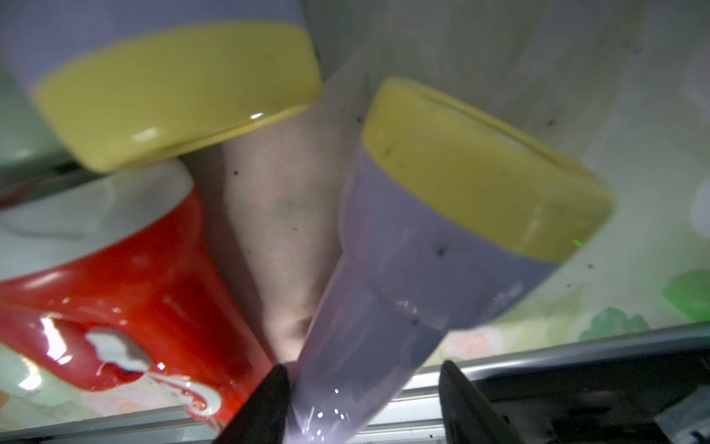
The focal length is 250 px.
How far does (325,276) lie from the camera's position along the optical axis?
103mm

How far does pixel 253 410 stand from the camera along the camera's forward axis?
0.233 feet

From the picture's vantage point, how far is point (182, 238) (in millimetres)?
68

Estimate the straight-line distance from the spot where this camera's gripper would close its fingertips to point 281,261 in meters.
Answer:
0.051

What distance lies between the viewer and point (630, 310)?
0.093 m

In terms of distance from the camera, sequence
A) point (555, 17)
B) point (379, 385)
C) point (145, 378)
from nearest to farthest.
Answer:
point (555, 17), point (379, 385), point (145, 378)

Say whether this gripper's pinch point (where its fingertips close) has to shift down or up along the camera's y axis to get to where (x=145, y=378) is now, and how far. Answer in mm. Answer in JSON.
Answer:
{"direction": "down", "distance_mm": 38}

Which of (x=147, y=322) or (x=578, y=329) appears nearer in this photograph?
(x=147, y=322)

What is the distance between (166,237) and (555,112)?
106mm

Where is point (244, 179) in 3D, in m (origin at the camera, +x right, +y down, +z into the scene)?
(-0.039, -0.016, 0.087)

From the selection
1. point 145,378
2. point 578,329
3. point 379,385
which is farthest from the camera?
point 145,378

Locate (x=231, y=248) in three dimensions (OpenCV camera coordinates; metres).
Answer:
(-0.052, 0.007, 0.102)

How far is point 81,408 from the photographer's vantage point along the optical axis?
196mm

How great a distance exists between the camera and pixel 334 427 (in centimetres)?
8.8

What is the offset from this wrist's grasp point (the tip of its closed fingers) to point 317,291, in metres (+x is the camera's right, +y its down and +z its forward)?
(-0.018, -0.026, 0.013)

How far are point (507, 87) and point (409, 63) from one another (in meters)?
0.026

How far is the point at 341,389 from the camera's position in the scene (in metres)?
0.081

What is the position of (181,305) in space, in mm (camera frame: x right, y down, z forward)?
(-53, 21, 75)

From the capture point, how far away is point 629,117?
0.065 metres

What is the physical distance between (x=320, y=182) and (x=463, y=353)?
96 millimetres

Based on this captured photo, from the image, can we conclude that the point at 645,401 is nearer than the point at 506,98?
No

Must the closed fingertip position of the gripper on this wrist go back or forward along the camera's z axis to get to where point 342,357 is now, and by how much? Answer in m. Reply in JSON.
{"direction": "back", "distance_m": 0.018}

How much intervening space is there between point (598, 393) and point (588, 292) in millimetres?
43

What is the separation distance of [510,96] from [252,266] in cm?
10.5

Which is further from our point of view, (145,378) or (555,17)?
(145,378)

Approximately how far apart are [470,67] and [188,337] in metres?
0.110

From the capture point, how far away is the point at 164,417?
18.6cm
